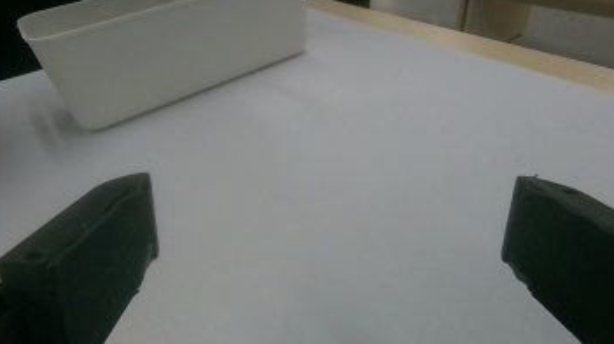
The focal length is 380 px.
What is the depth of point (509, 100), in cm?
33.4
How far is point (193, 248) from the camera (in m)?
0.238
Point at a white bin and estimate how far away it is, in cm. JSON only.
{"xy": [135, 46], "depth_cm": 33.7}
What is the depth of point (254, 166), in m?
0.297
